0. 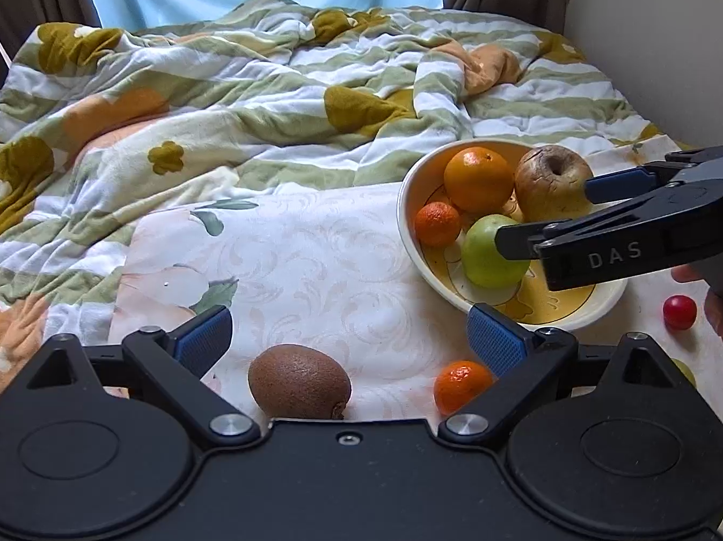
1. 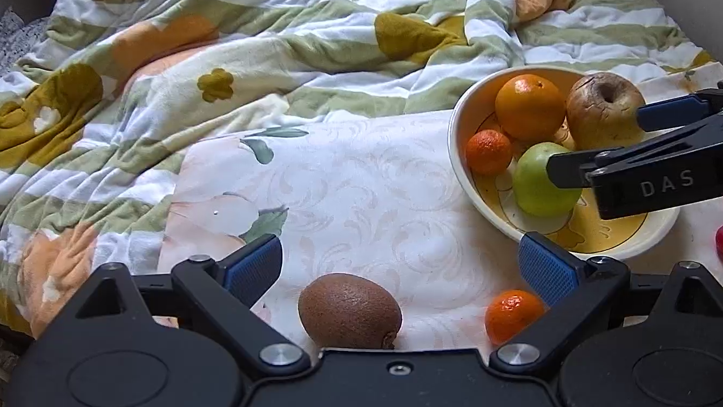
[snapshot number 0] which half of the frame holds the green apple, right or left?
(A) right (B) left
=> A
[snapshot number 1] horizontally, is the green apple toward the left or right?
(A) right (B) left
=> A
